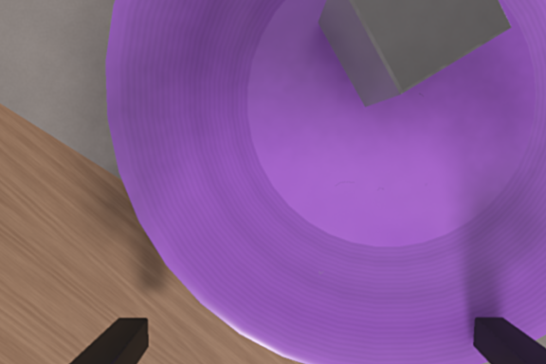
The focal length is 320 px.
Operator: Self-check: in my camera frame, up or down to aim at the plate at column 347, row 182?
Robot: up
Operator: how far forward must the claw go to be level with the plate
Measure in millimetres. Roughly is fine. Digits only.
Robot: 14
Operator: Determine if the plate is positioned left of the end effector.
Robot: no
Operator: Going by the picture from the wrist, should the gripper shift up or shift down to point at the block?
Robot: up
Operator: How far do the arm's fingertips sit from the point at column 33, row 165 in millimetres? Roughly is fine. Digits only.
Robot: 110
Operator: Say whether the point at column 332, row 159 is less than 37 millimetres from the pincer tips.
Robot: no
